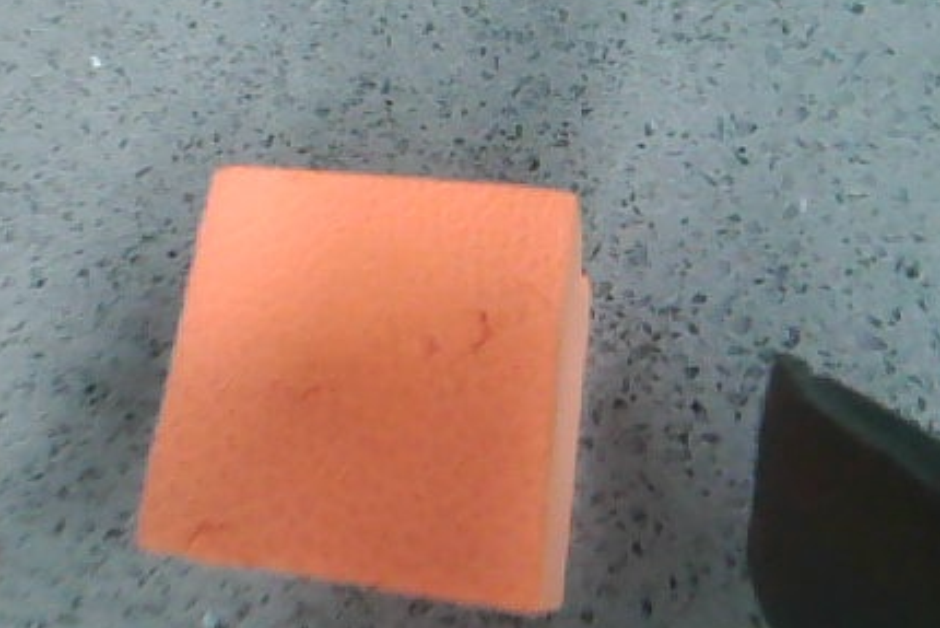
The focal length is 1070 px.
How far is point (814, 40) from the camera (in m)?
0.223
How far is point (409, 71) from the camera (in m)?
0.241
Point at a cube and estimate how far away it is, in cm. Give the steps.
Pixel: (374, 386)
Endpoints: (347, 582), (401, 176)
Span in the image = sqrt((401 - 347)^2 + (582 - 176)^2) = 410 px
Real span ≈ 5.9 cm
Depth = focal length * real span / span in the image = 1070 * 5.9 / 410 = 15.4 cm
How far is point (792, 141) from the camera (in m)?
0.217
